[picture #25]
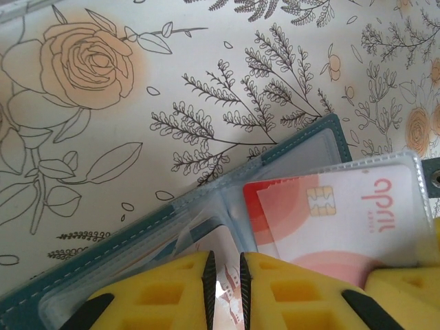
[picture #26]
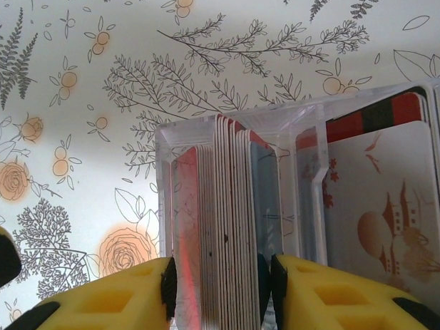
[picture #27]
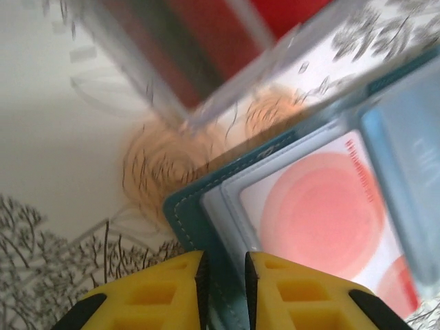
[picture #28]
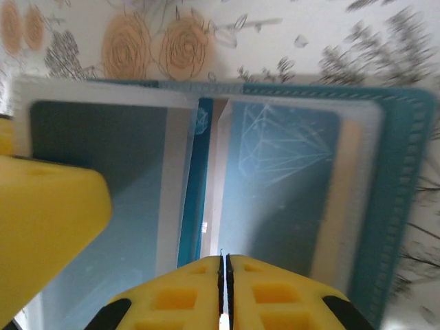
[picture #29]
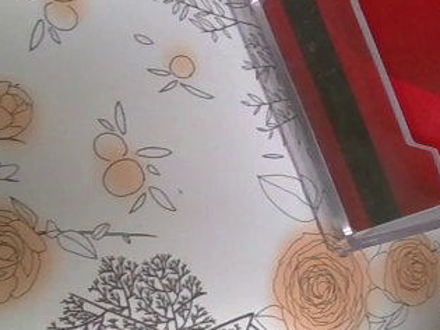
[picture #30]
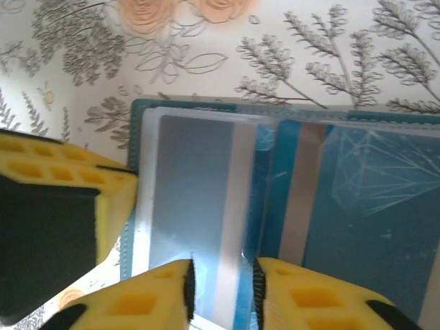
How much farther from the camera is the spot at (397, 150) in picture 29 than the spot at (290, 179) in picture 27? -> 7.5 cm
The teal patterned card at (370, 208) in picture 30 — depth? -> around 8.7 cm
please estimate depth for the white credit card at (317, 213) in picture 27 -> around 10.1 cm
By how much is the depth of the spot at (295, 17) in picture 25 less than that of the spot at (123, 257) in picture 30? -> 2.3 cm
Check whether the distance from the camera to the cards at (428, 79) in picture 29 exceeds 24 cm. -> nope
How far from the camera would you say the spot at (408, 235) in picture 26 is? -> around 6.8 cm
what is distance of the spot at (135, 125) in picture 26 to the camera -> around 17.4 cm
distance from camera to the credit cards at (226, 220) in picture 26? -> around 7.9 cm
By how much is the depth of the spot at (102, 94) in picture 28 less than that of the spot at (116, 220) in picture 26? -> 10.0 cm
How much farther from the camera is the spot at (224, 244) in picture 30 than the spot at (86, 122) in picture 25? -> 3.2 cm
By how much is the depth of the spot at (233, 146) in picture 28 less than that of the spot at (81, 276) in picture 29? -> 5.7 cm
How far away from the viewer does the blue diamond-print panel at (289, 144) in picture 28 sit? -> around 8.9 cm
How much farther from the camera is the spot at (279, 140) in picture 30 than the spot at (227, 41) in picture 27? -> 3.3 cm
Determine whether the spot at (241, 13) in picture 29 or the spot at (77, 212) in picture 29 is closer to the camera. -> the spot at (77, 212) in picture 29
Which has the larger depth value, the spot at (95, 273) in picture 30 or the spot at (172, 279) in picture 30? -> the spot at (95, 273) in picture 30
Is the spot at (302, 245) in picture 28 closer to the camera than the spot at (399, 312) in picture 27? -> yep
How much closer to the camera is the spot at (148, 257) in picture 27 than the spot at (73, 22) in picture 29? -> 7.9 cm
